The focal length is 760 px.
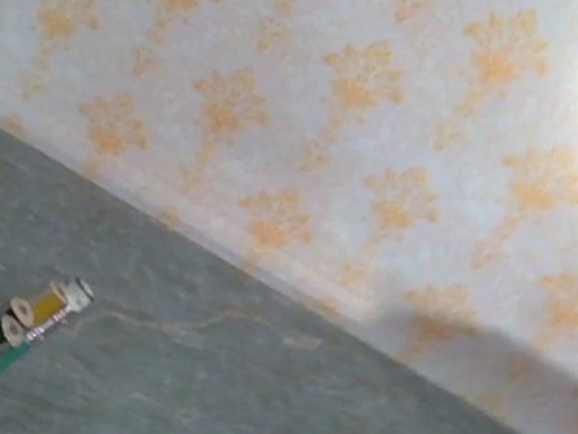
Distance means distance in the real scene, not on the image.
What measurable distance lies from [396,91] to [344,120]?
0.041m

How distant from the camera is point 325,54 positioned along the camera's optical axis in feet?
1.729

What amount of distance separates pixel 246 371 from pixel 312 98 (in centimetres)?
19.8

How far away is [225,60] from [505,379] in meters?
0.316

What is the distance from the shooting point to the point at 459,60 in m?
0.518

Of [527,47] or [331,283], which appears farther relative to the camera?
[331,283]

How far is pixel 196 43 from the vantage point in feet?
1.753

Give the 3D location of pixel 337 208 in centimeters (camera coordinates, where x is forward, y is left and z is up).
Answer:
(56.7, -3.4, 0.7)

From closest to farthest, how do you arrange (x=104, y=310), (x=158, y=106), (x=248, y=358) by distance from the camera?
(x=104, y=310)
(x=248, y=358)
(x=158, y=106)

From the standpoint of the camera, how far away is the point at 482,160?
0.541 metres

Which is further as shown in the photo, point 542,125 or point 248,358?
point 542,125

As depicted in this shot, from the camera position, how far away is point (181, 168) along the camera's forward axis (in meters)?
0.571

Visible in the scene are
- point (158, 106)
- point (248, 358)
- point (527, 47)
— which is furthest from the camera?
point (158, 106)

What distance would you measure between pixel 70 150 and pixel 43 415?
27.0cm

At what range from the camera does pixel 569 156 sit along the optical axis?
53.3cm

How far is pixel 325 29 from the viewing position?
521mm

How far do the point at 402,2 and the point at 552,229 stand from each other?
0.190 meters

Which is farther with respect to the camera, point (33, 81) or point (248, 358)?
point (33, 81)

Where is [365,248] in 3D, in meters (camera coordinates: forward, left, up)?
(0.575, -0.055, -0.023)

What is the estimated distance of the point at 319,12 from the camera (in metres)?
0.517

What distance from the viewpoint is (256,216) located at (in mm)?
577

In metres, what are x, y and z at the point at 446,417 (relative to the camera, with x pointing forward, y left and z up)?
(0.542, -0.107, -0.138)

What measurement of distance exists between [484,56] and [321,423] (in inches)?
10.24
